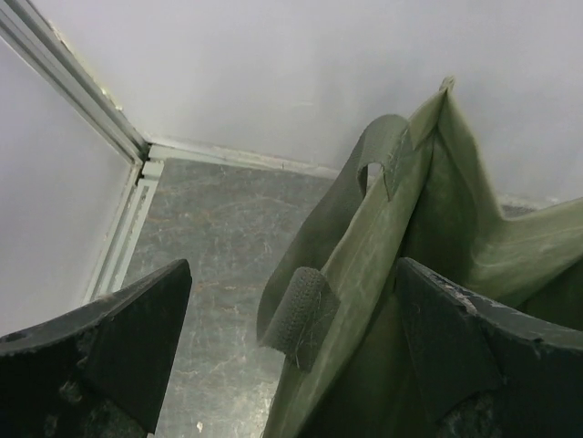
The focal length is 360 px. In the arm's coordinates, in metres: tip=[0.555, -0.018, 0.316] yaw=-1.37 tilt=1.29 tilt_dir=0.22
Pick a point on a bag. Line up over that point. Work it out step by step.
Bag: pixel (503, 265)
Going straight down, the gripper lands at: (314, 333)
Error right in the image ≈ 0.123 m
Error up in the image ≈ 0.016 m
Image right, in the arm's axes = (cos(yaw), sin(yaw)) = (cos(-1.37), sin(-1.37)) = (0.199, -0.980)
Image up, in the arm's axes = (-sin(yaw), cos(yaw)) = (0.980, 0.199)
Move = error right × image right + error up × image up = 0.123 × (0.199, -0.980) + 0.016 × (0.980, 0.199) = (0.040, -0.117) m
Target = tip + move = (0.555, -0.018) + (0.040, -0.117) = (0.595, -0.135) m
Length of the move = √(0.040² + (-0.117)²) = 0.124 m
Lined up before moving (within 0.02 m)? 0.124 ≥ 0.02, so no
